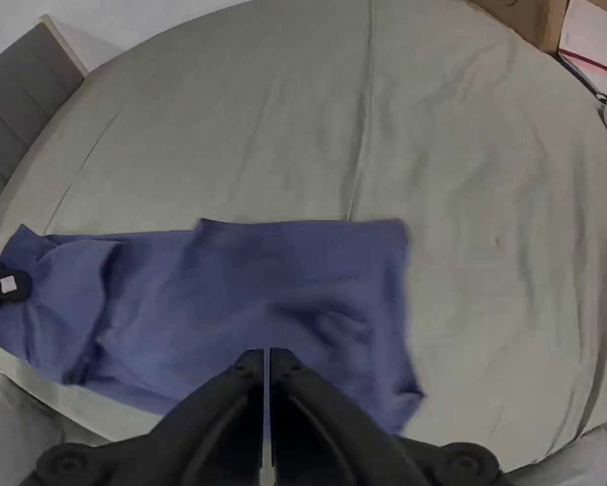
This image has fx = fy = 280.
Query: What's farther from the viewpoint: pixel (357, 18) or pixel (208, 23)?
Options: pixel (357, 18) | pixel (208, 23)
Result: pixel (208, 23)
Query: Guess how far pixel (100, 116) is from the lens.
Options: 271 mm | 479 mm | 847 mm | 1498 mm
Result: 479 mm
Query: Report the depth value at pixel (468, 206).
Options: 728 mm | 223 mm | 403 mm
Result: 223 mm
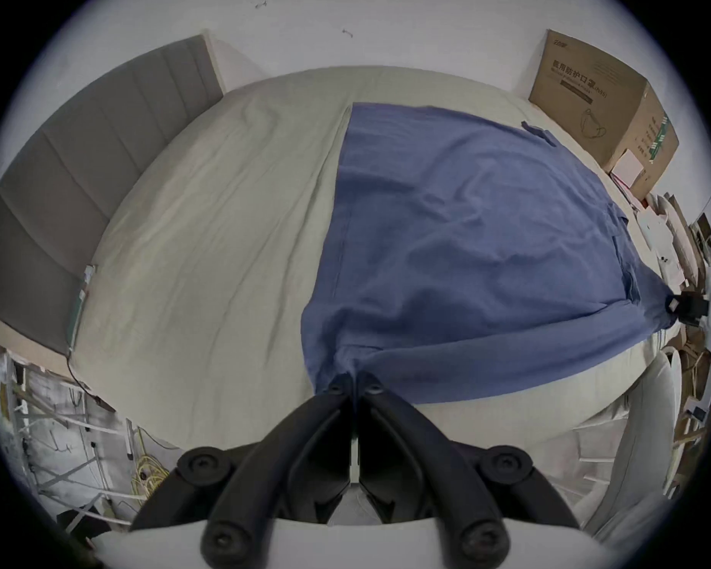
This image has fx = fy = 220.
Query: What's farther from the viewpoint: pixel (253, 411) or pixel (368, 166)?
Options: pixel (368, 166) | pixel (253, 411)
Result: pixel (368, 166)
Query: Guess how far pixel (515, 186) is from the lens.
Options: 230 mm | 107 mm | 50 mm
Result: 230 mm
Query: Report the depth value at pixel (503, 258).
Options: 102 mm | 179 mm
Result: 179 mm
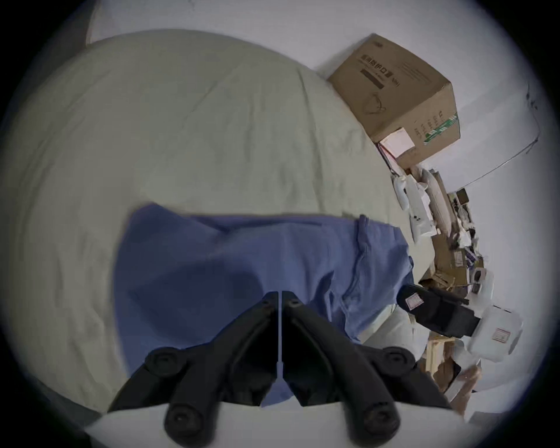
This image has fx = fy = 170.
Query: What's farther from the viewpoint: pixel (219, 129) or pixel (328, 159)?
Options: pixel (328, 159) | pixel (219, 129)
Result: pixel (328, 159)
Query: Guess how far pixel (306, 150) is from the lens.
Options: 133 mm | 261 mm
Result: 261 mm
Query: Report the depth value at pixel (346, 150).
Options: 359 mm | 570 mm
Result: 359 mm
